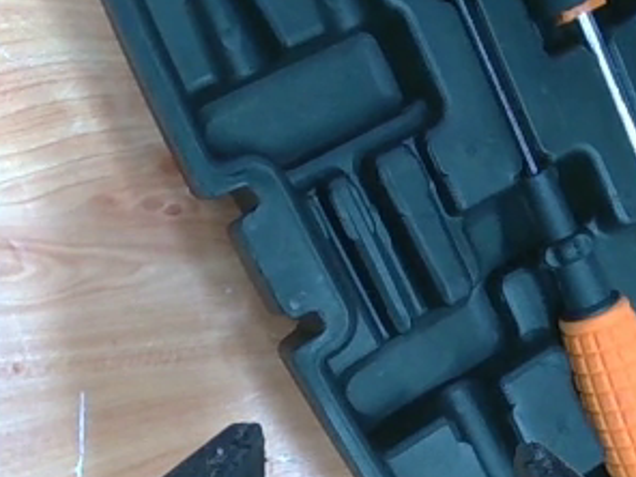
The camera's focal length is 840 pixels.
(1) Report the point-to-point distance between pixel 46,243 and pixel 439,129.
a: 17.4 cm
b: 10.3 cm
c: 29.6 cm
d: 6.1 cm
Solution: b: 10.3 cm
(2) What's the camera depth reading for pixel 439,129?
a: 21.9 cm
b: 34.8 cm
c: 13.8 cm
d: 8.7 cm
Solution: a: 21.9 cm
(3) In the actual world, pixel 194,415 is how far from pixel 602,149?
a: 13.4 cm
b: 6.5 cm
Solution: a: 13.4 cm
(4) what is distance between pixel 129,84 and pixel 598,138
a: 23.6 cm
b: 12.6 cm
Solution: b: 12.6 cm
(5) Estimate the camera's range to pixel 46,243.
a: 11.1 cm
b: 21.5 cm
c: 81.5 cm
d: 41.9 cm
Solution: b: 21.5 cm
(6) the depth at pixel 602,149?
a: 40.2 cm
b: 69.1 cm
c: 23.4 cm
Solution: c: 23.4 cm
(7) What's the range from the camera to pixel 129,84?
a: 10.7 cm
b: 22.4 cm
Solution: b: 22.4 cm
